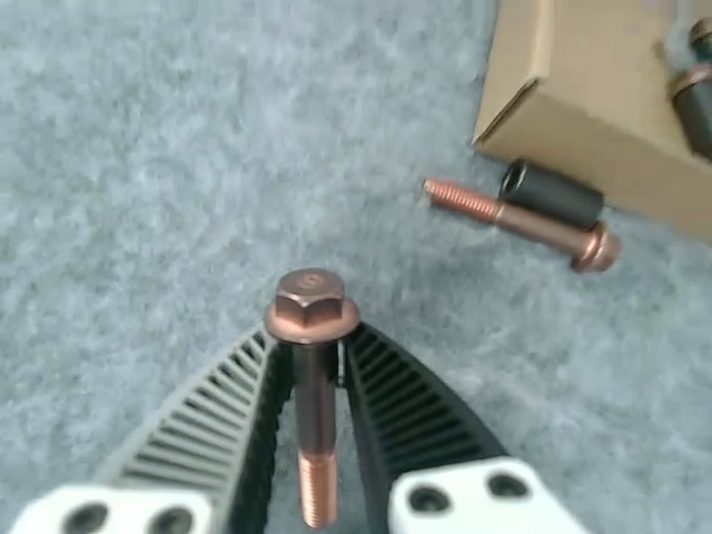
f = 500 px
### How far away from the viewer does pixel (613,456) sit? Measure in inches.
6.7 in.

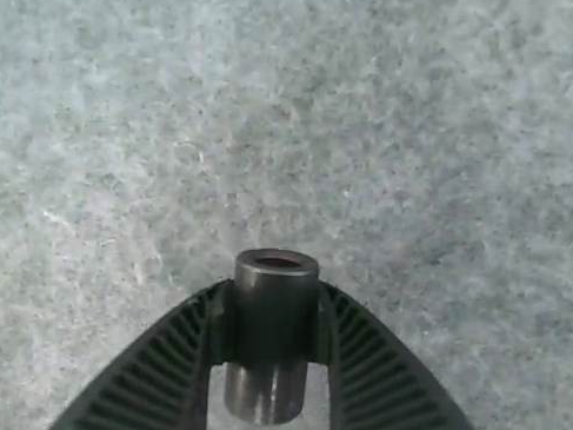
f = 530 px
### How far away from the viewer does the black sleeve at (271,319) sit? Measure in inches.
4.5 in.

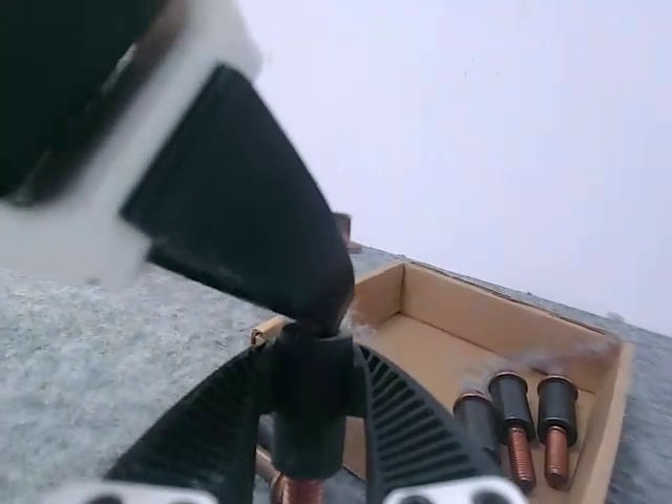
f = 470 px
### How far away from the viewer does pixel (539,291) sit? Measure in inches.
16.4 in.

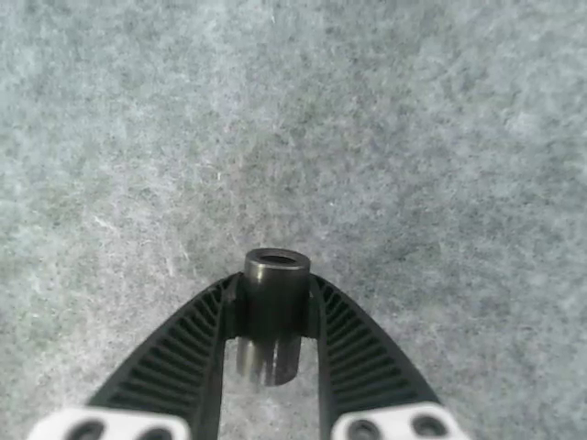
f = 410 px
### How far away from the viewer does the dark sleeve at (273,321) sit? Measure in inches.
4.5 in.

